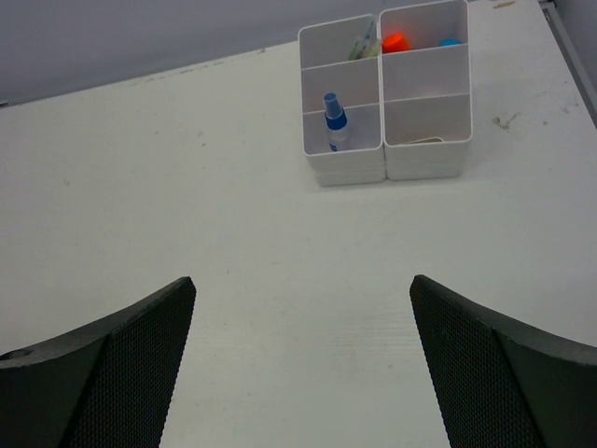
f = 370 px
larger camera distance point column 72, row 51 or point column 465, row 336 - point column 72, row 51
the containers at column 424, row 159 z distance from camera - 424 millimeters
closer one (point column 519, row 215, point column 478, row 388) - point column 478, row 388
